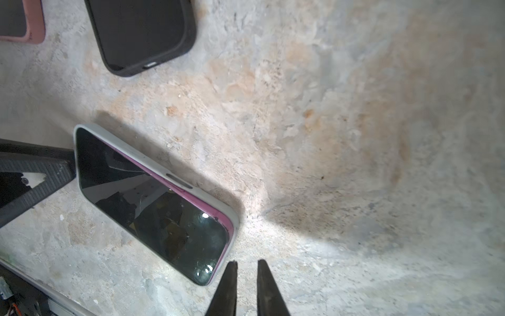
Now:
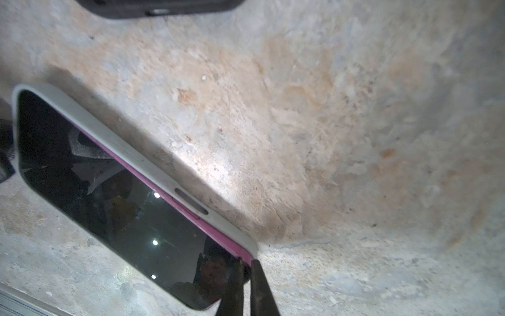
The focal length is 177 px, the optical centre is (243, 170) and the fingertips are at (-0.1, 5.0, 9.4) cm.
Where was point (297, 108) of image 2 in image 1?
[237, 98]
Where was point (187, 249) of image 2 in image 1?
[182, 221]
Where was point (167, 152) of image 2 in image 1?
[165, 153]
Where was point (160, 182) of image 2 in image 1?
[156, 170]
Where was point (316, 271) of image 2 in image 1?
[291, 235]
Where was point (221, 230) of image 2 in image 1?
[202, 199]
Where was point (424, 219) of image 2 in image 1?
[360, 162]
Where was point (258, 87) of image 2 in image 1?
[211, 92]
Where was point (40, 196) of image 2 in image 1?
[92, 206]
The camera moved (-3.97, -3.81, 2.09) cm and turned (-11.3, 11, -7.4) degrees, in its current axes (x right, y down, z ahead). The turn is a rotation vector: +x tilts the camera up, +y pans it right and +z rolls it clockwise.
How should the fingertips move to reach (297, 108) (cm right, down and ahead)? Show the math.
Match in image 1: (237, 98)
Lens distortion: small
With the camera's turn undone = (237, 98) rotated by (11.3, -11, 7.4) degrees = (213, 48)
Parallax in x = 213 − 297 = -84 px
Pixels from centre = 213 − 243 = -30 px
Depth = (focal length × move right − pixels from centre × move ahead) ÷ parallax = (177 × (-3.97) − (-30) × 2.09) ÷ (-84) = (-702.69 − (-62.7)) ÷ (-84) = -639.99 ÷ (-84) = 7.6 cm
Right of the camera ≈ 2.3 cm
Down from the camera ≈ -2.5 cm
From the fingertips = (right, down, depth) − fingertips = (2.3, -2.5, 7.6) − (-0.1, 5.0, 9.4) = (2.4, -7.5, -1.8) cm
Would closing now pinch that exact spot? no
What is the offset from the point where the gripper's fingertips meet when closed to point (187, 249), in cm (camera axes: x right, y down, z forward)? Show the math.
Match in image 1: (182, 221)
Lens distortion: small
With the camera's turn undone = (182, 221) rotated by (11.3, -11, 7.4) degrees = (139, 177)
Parallax in y = 177 − 249 = -72 px
Pixels from centre = 177 − 170 = 7 px
Depth = (focal length × move down − pixels from centre × move ahead) ÷ parallax = (177 × (-3.81) − 7 × 2.09) ÷ (-72) = (-674.37 − 14.63) ÷ (-72) = -689 ÷ (-72) = 9.6 cm
Right of the camera ≈ -3.0 cm
Down from the camera ≈ 4.0 cm
From the fingertips = (right, down, depth) − fingertips = (-3.0, 4.0, 9.6) − (-0.1, 5.0, 9.4) = (-2.9, -1.0, 0.2) cm
Would closing now pinch that exact spot? maybe
